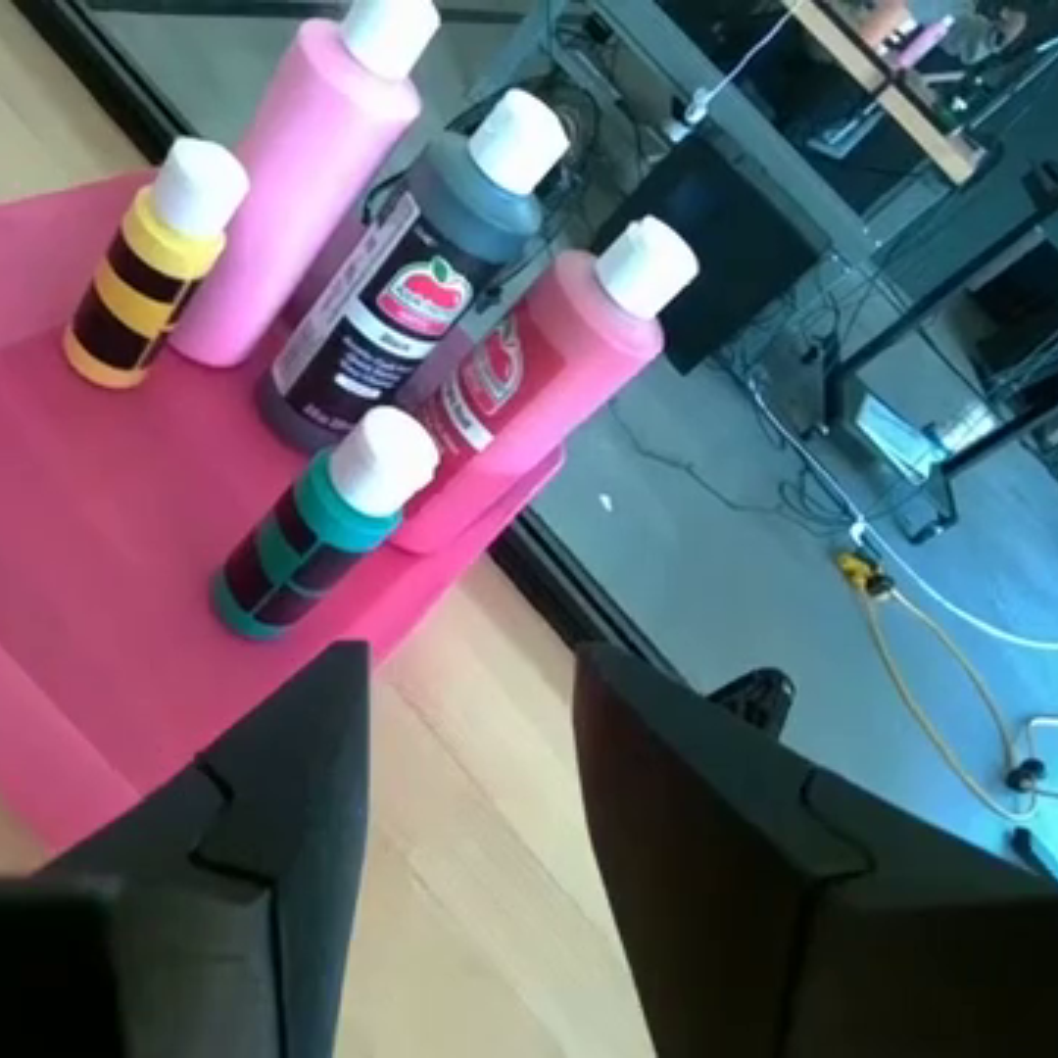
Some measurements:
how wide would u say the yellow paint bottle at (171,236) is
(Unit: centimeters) ~3.2 centimetres
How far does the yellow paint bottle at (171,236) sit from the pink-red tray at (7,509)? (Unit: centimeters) ~10.6 centimetres
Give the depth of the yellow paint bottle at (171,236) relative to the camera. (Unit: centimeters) ~32.0 centimetres
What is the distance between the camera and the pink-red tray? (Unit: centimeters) ~31.6 centimetres
